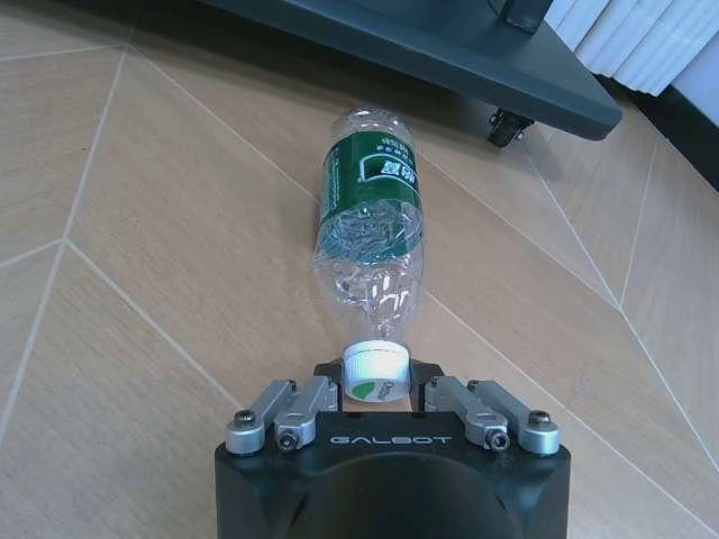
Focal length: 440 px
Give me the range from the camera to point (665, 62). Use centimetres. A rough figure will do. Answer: 72
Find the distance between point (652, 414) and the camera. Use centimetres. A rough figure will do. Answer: 30
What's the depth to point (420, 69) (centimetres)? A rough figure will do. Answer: 34
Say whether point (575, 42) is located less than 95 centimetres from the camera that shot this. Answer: Yes.
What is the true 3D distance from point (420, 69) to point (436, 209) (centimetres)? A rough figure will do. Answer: 11
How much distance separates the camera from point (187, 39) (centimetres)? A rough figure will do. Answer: 35
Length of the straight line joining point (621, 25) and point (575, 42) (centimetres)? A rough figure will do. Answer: 7
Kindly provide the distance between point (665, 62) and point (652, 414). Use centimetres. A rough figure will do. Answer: 69
